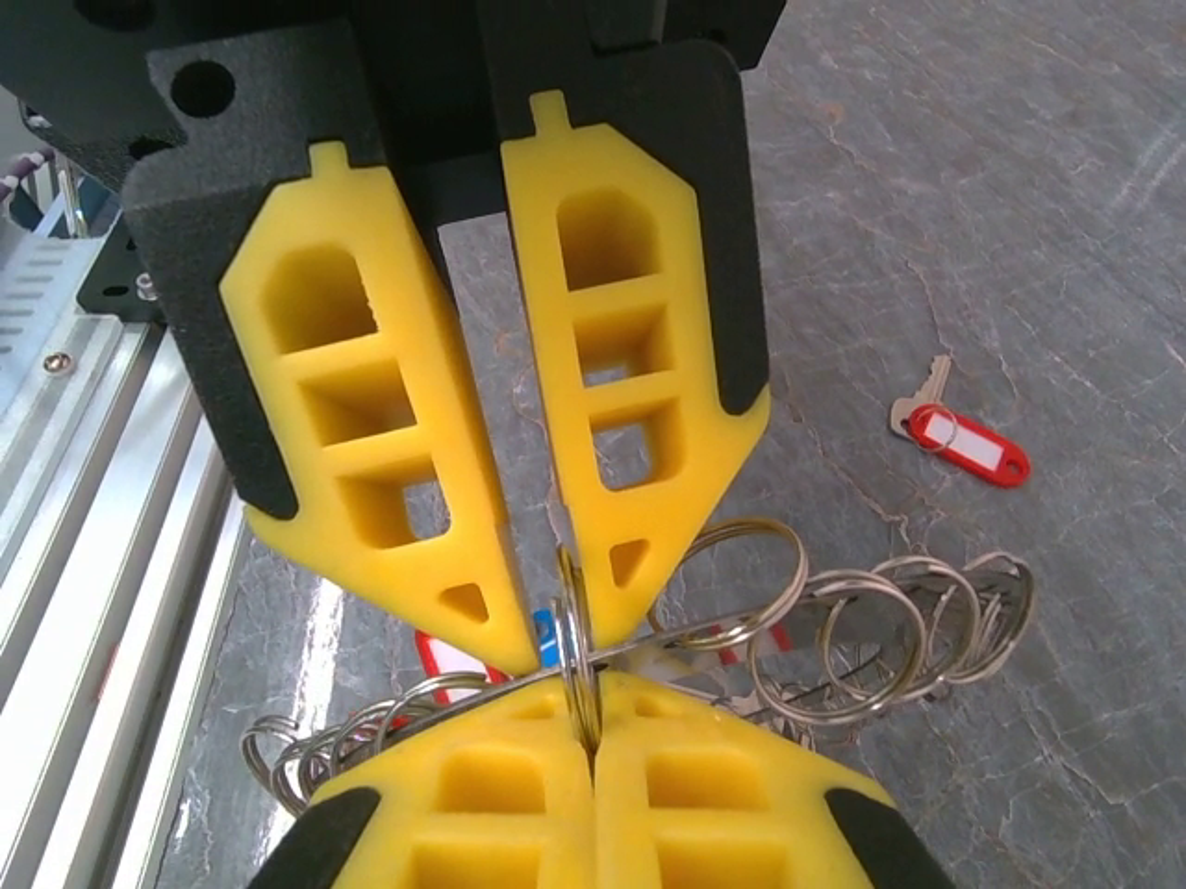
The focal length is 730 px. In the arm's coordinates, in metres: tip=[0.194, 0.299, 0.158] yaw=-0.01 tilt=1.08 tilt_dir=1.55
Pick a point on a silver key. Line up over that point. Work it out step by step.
Silver key: pixel (940, 369)
Spot straight below the gripper: (603, 710)
Gap right in the image: about 0.150 m
Gap up in the image: about 0.183 m
Image right, in the arm's axes = (cos(yaw), sin(yaw)) = (cos(-0.01), sin(-0.01)) = (1.000, -0.010)
Image up, in the arm's axes = (-sin(yaw), cos(yaw)) = (0.010, 1.000)
Move = gap right * image right + gap up * image up = 0.150 * (1.000, -0.010) + 0.183 * (0.010, 1.000) = (0.152, 0.181) m
Target = tip + move = (0.194, 0.299) + (0.152, 0.181) = (0.346, 0.480) m
Length of the move = sqrt(0.152^2 + 0.181^2) = 0.236 m
Already lined up (within 0.02 m)? 0.236 >= 0.02, so no
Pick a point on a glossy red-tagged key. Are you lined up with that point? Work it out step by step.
Glossy red-tagged key: pixel (957, 439)
Spot straight below the gripper: (603, 710)
Gap right in the image: about 0.144 m
Gap up in the image: about 0.141 m
Image right, in the arm's axes = (cos(yaw), sin(yaw)) = (cos(-0.01), sin(-0.01)) = (1.000, -0.010)
Image up, in the arm's axes = (-sin(yaw), cos(yaw)) = (0.010, 1.000)
Move = gap right * image right + gap up * image up = 0.144 * (1.000, -0.010) + 0.141 * (0.010, 1.000) = (0.145, 0.140) m
Target = tip + move = (0.194, 0.299) + (0.145, 0.140) = (0.339, 0.439) m
Length of the move = sqrt(0.145^2 + 0.140^2) = 0.202 m
Lined up (within 0.02 m)? 0.202 >= 0.02, so no
